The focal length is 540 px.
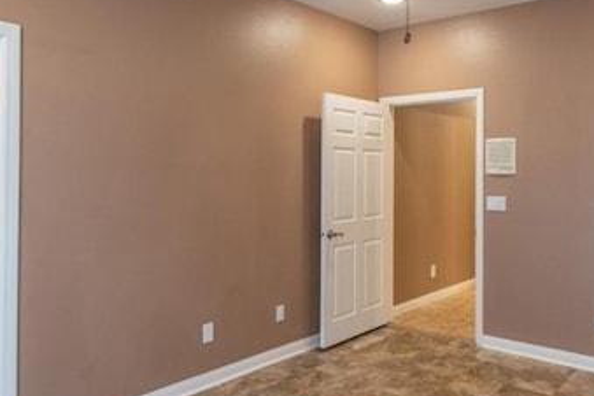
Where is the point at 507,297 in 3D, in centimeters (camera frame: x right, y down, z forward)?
(176, 82, 432)

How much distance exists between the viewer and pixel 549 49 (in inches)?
159

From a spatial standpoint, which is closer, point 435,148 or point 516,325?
point 516,325

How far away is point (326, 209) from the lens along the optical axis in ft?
14.7

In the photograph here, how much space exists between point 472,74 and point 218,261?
264cm

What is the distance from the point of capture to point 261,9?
4145 millimetres

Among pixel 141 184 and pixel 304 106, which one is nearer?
pixel 141 184

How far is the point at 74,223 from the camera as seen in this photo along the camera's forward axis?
3192mm

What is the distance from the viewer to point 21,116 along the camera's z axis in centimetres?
298

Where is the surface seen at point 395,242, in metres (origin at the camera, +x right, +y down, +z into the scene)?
(1.05, 0.47, 5.59)

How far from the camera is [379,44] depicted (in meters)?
5.22

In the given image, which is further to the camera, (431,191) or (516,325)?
(431,191)

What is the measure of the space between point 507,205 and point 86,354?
10.6 ft

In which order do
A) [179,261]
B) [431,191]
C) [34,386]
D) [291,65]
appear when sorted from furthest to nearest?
[431,191] > [291,65] > [179,261] > [34,386]

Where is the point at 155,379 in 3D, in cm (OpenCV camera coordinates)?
(-88, 114, 360)

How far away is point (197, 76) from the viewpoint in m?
3.74

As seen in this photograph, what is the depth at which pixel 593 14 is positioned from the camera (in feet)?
12.4

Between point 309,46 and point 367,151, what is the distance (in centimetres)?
106

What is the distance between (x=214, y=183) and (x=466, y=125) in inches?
157

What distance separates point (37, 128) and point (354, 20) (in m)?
2.93

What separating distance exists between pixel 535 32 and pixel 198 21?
2610mm

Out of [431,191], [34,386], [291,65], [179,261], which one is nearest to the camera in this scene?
[34,386]

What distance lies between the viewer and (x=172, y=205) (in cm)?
364
